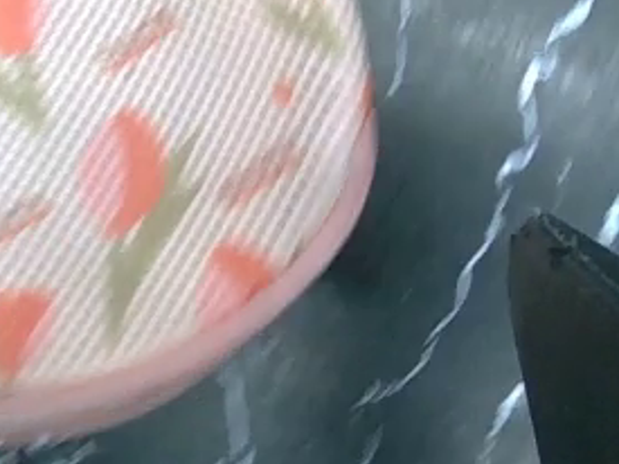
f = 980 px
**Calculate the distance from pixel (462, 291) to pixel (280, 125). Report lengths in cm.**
7.0

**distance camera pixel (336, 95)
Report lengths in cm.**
21.9

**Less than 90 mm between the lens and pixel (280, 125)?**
no

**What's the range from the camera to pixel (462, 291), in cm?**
25.8

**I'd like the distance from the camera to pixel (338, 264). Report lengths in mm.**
259

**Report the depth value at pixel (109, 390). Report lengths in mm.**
220

